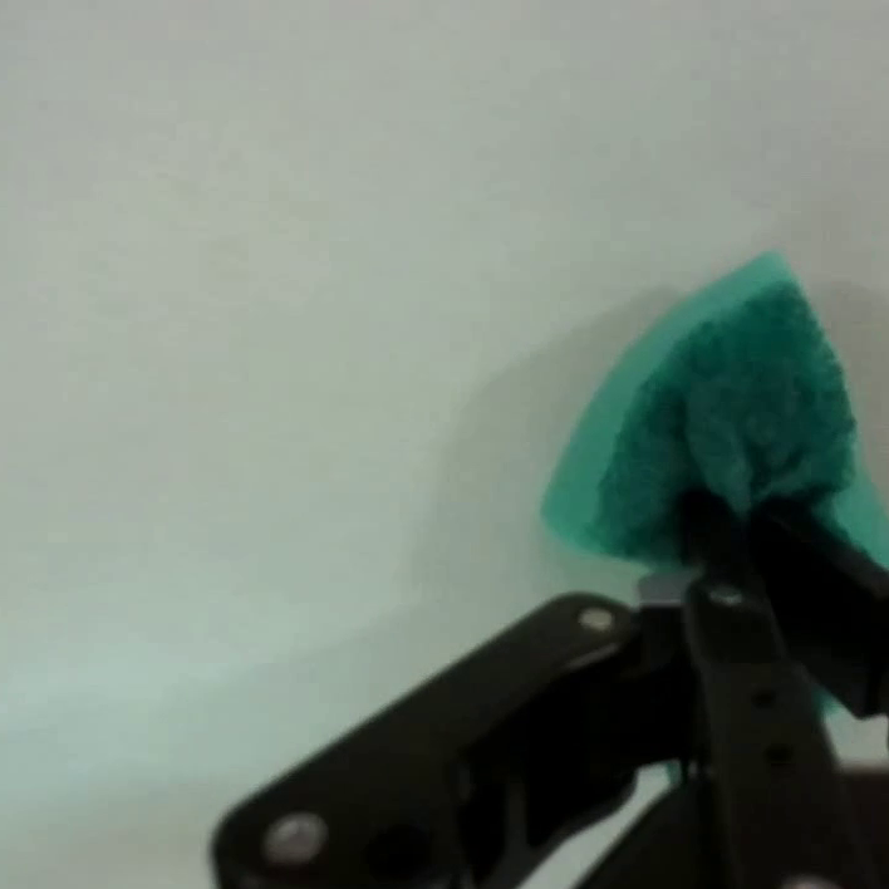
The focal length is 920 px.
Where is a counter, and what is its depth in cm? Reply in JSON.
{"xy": [145, 315], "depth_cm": 16.7}
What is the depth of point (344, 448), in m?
0.173
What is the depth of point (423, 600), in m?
0.179
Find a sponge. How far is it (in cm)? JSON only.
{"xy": [752, 389], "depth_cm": 16.5}
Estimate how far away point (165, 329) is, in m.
0.167
